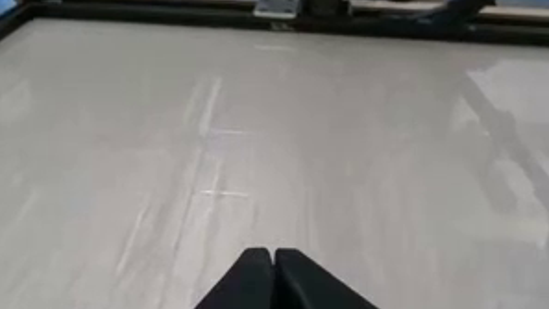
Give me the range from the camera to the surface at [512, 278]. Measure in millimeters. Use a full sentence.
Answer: The surface at [512, 278] sits 341 millimeters from the camera.
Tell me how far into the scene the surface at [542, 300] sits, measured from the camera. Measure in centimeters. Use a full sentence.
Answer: From where the picture was taken, the surface at [542, 300] is about 32.6 centimeters away.
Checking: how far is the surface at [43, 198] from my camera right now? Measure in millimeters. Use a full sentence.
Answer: In camera coordinates, the surface at [43, 198] has a depth of 381 millimeters.
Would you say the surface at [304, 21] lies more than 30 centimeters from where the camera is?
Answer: yes
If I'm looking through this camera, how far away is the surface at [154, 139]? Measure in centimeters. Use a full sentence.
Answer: In this image, the depth of the surface at [154, 139] is roughly 46.8 centimeters.
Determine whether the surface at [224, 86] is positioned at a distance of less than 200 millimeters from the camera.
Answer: no
